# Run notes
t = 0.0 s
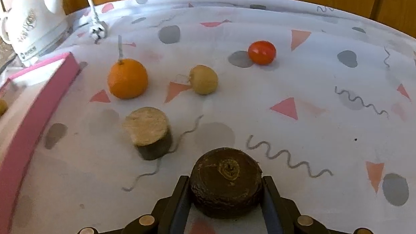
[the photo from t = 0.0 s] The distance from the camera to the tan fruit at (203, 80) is 17.5cm.
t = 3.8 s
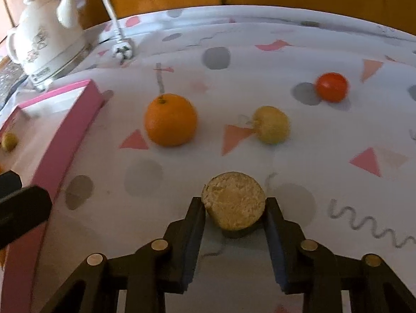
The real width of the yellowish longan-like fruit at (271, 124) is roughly 2.8cm.
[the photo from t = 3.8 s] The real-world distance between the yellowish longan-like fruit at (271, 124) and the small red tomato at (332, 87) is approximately 7.5cm.
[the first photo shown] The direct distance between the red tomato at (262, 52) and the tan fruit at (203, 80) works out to 7.6cm.
